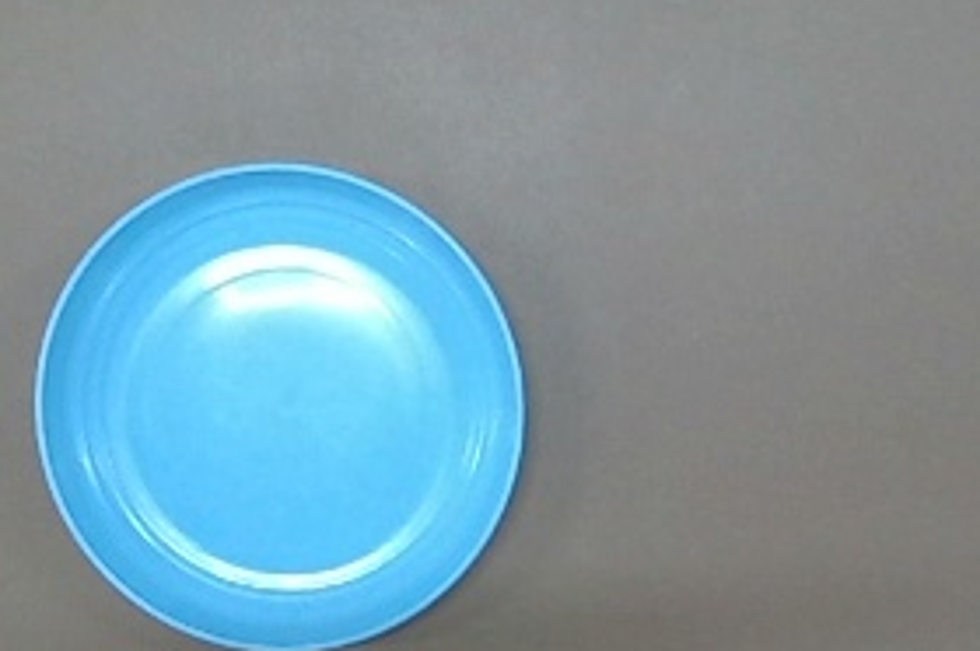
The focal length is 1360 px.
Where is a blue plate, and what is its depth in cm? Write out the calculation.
Location: (278, 390)
Edges: (107, 235), (454, 581)
Span in the image = sqrt((454 - 107)^2 + (581 - 235)^2) = 490 px
Real span ≈ 19.8 cm
Distance = focal length * real span / span in the image = 1360 * 19.8 / 490 = 55.0 cm
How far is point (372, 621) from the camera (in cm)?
55.8
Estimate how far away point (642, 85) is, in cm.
55.0
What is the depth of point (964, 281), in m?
0.559
